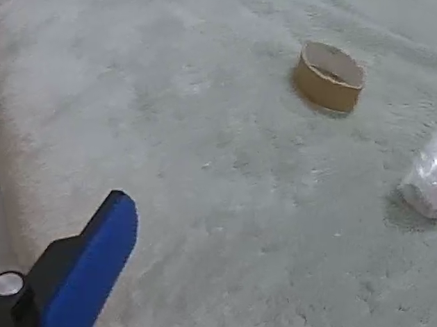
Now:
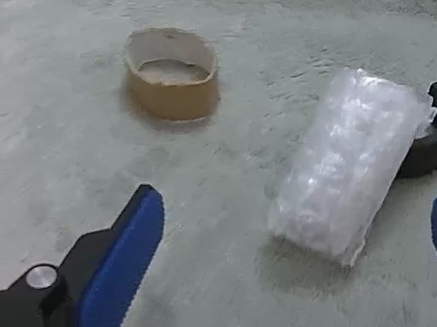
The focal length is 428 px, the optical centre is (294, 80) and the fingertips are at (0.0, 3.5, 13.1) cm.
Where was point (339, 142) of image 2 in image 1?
out of view
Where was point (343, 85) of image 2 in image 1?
out of view
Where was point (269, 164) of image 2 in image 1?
[387, 151]
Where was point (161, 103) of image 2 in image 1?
[320, 93]
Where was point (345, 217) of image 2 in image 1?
out of view
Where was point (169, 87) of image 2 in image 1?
[334, 84]
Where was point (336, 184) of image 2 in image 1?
out of view
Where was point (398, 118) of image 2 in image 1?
out of view
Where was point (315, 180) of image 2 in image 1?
out of view
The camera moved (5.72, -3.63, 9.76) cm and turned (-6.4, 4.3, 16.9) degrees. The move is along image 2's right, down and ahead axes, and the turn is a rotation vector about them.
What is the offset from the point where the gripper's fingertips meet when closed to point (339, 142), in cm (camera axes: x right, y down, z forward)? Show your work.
Same point in image 1: out of view, so can't triangulate
Estimated depth ≈ 14.1 cm
Right of the camera = (x - centre x) * depth / focal length = (339 - 294) * 14.1 / 428 = 1.5 cm
Down from the camera = (y - centre y) * depth / focal length = (142 - 80) * 14.1 / 428 = 2.0 cm
From the fingertips = (right, down, depth) - fingertips = (1.5, 2.0, 14.1) - (0.0, 3.5, 13.1) = (1.5, -1.5, 1.0) cm
Would closing now pinch that exact spot? maybe
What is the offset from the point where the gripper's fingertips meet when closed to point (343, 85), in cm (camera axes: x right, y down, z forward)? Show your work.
Same point in image 1: out of view, so can't triangulate
Estimated depth ≈ 15.2 cm
Right of the camera = (x - centre x) * depth / focal length = (343 - 294) * 15.2 / 428 = 1.7 cm
Down from the camera = (y - centre y) * depth / focal length = (85 - 80) * 15.2 / 428 = 0.2 cm
From the fingertips = (right, down, depth) - fingertips = (1.7, 0.2, 15.2) - (0.0, 3.5, 13.1) = (1.7, -3.3, 2.1) cm
Would closing now pinch that exact spot? no
